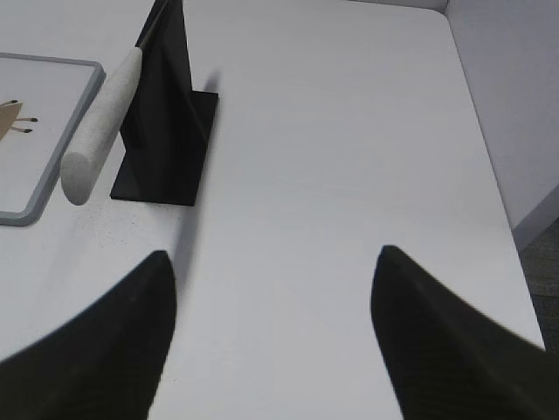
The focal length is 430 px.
How should I move, left or right, to get my gripper in line with the black stand at pixel (166,130)?
Answer:
Left
